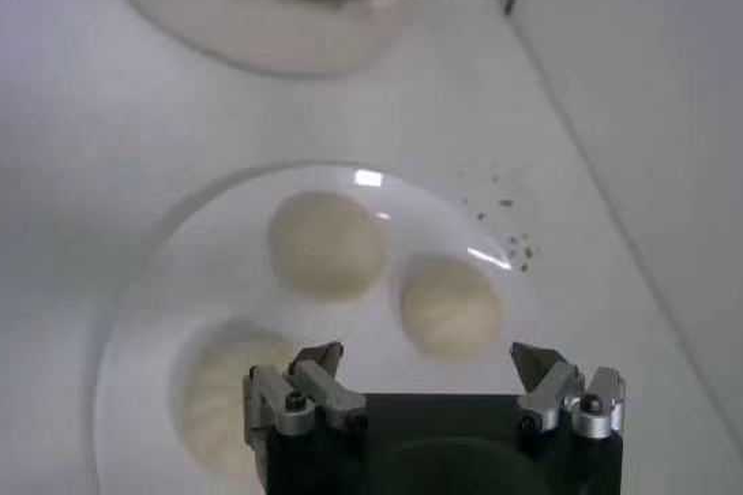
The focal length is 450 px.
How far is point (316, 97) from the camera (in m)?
0.414
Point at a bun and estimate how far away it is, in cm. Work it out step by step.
Pixel: (450, 306)
Opposite edges: (414, 270), (484, 349)
Span in pixels = √((484 − 414)² + (349 − 270)²) = 106 px
Physical span ≈ 8.7 cm
Distance from the camera = focal length × physical span / span in pixels = 450 × 8.7 / 106 = 36.9 cm
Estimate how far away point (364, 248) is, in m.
0.361
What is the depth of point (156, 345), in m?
0.264
